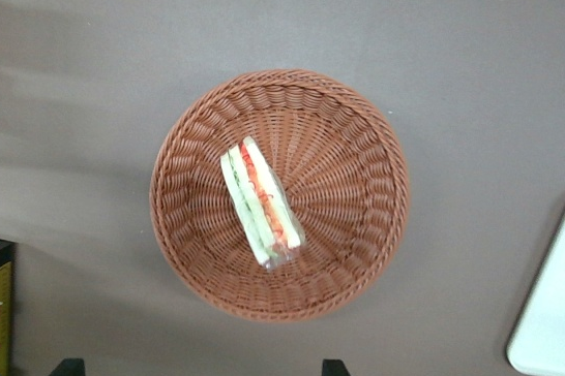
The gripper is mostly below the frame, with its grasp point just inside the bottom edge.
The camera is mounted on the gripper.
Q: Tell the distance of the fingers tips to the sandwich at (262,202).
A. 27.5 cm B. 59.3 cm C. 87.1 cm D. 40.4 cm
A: A
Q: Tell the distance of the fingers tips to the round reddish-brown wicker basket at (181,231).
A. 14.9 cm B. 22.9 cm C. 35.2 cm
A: C
